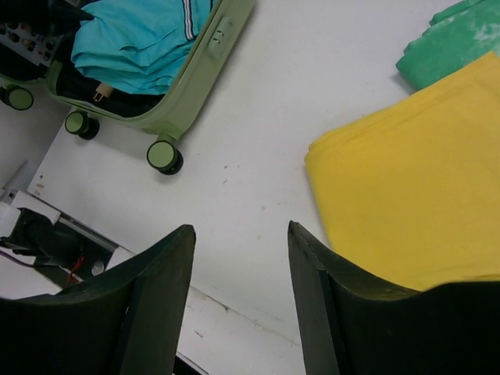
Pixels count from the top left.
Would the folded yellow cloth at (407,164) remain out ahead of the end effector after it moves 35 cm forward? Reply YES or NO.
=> NO
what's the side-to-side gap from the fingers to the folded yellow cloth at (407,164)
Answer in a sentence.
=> The TCP must translate sideways to align with the folded yellow cloth at (407,164), by 204 mm right.
